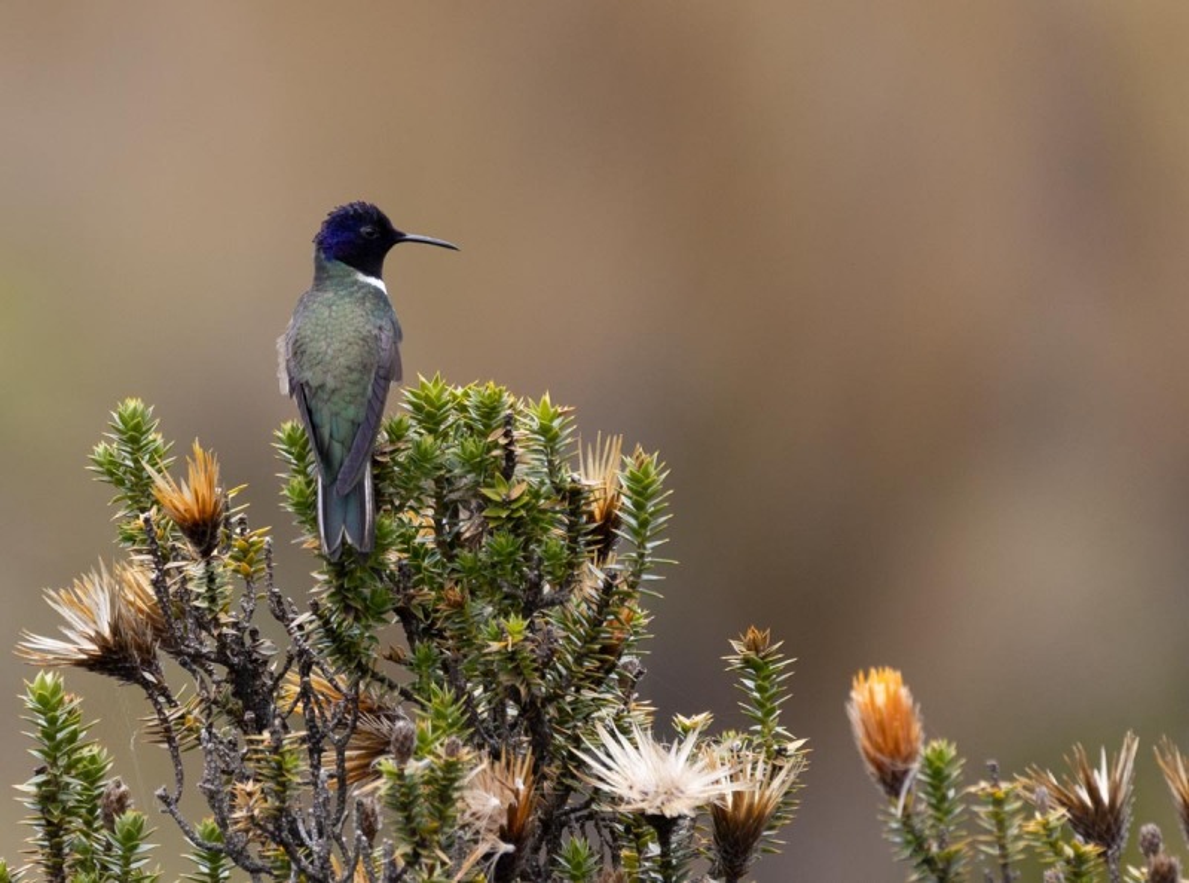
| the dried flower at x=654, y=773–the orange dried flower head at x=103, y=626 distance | 7.1 inches |
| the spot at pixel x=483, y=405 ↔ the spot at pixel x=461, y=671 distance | 3.5 inches |
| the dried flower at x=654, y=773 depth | 22.1 inches |
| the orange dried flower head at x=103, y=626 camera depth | 24.3 inches |
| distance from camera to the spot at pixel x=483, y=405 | 25.8 inches |
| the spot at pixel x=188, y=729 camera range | 25.2 inches |
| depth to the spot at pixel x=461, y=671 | 24.4 inches |
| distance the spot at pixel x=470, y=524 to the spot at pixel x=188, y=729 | 4.3 inches |
